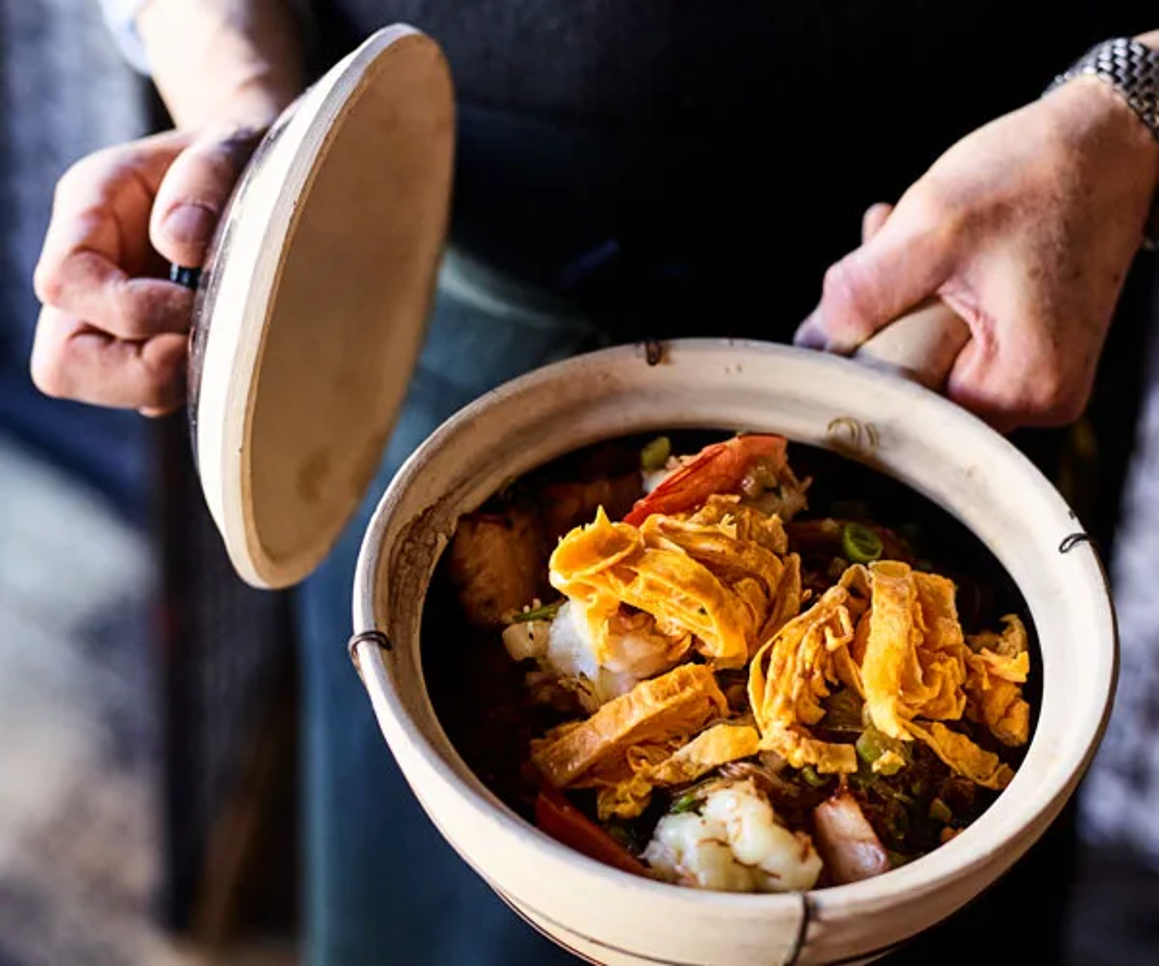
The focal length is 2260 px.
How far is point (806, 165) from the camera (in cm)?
84.5
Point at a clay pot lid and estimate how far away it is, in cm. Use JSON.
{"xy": [321, 302], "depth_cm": 74.9}
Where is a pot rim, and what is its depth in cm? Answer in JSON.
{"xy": [850, 895], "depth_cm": 59.0}
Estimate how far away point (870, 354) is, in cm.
71.6
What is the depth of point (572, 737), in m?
0.649
